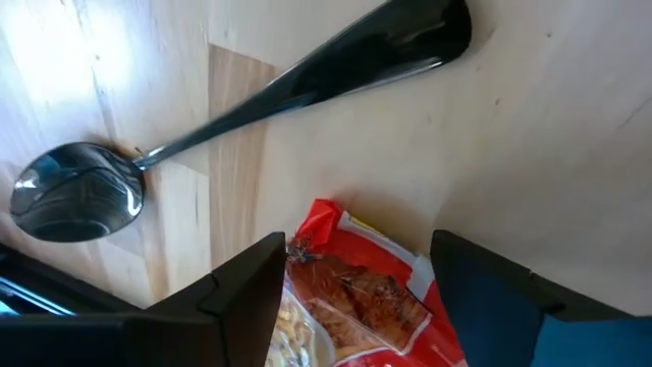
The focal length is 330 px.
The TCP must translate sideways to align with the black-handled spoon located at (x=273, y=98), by 0.03 m to the left.
